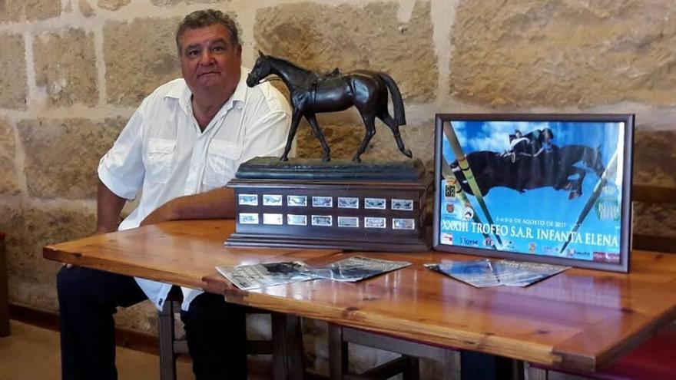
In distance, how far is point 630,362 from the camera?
136cm

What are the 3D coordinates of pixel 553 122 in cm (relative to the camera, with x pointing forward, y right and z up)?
(140, 39, 12)

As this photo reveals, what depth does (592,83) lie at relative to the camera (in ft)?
5.94

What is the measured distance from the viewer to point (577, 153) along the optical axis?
138cm

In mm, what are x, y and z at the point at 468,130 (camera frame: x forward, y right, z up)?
(1497, 252, 115)

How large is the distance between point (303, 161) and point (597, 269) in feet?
2.05

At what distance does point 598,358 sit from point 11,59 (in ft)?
8.97

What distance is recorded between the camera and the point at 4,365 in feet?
9.29

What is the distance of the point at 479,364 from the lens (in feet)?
4.14

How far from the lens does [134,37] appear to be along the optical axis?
8.73 ft

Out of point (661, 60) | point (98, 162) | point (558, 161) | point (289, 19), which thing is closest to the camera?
point (558, 161)

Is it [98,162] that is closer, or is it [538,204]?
[538,204]

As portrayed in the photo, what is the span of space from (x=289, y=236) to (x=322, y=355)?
96 centimetres

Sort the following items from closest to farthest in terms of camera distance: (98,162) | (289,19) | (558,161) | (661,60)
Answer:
1. (558,161)
2. (661,60)
3. (289,19)
4. (98,162)

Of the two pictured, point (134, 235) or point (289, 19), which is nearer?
point (134, 235)

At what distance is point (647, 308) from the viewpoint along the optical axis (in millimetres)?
1125

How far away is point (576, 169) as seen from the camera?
1.37 m

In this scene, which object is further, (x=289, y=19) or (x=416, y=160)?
(x=289, y=19)

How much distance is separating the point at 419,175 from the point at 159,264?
0.52 metres

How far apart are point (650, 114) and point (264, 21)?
3.82 ft

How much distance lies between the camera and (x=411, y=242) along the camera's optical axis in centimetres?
152

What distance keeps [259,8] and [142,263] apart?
1.16 metres

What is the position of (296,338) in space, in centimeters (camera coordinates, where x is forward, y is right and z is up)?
(194, -10, -37)
